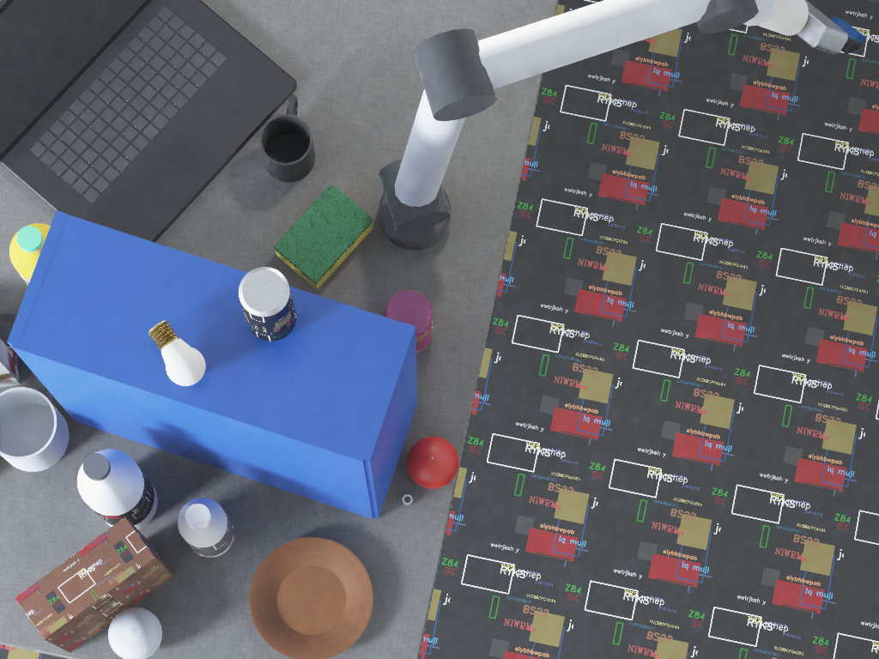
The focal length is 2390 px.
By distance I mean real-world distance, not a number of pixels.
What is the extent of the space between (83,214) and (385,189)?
1.347 feet

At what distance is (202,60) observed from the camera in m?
3.147

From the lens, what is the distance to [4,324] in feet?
9.996

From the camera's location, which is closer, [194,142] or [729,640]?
[194,142]

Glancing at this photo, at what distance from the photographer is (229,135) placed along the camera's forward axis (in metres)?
3.127

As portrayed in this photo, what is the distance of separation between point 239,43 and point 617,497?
1.083m

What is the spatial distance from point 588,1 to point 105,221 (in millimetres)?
1200

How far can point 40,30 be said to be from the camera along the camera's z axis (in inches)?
119.48

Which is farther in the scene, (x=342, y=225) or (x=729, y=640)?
(x=729, y=640)

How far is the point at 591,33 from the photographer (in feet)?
8.585

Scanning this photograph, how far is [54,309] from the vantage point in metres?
2.600

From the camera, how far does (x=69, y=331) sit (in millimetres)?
2595

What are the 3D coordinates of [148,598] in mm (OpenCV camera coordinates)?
(-368, 340, 3013)

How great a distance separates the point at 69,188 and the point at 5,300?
0.169 metres

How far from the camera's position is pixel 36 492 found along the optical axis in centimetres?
304.0

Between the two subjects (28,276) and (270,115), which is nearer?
(28,276)

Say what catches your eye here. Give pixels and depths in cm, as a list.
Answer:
- ball (135,633): 293.7 cm
- jar (412,313): 296.1 cm

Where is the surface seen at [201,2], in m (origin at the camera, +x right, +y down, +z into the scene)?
(-0.316, -0.435, 3.165)
